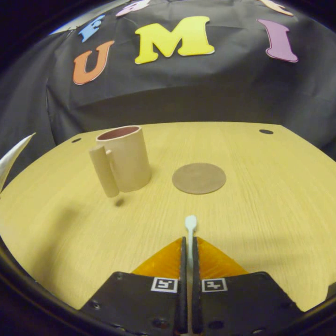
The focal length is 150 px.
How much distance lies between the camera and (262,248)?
0.12 meters

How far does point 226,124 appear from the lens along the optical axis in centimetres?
55.7

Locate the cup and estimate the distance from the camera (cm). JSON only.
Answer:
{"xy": [123, 158], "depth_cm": 21.4}

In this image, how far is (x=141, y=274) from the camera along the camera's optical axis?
77mm

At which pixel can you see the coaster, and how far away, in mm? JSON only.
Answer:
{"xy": [199, 177], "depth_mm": 260}

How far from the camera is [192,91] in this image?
21.61 inches

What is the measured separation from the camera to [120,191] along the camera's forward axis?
9.87 inches

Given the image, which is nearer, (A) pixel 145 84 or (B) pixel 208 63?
(B) pixel 208 63

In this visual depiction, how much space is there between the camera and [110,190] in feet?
0.62

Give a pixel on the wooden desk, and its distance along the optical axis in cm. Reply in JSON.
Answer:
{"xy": [288, 196], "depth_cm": 17.5}

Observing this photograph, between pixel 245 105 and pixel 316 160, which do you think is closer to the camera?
pixel 316 160

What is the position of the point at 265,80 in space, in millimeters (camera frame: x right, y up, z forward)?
(365, 409, 411)

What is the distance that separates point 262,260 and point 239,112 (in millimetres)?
615

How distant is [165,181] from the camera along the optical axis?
0.873 feet

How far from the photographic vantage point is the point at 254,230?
14.2 centimetres

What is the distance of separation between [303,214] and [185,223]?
0.17 meters

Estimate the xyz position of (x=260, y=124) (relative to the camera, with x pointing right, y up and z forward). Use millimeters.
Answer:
(394, 227, 546)

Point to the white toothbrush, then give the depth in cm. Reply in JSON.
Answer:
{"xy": [189, 226], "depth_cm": 16.0}

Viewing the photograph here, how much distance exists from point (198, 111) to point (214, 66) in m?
0.24

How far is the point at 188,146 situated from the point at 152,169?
0.14 meters

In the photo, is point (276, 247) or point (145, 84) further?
point (145, 84)
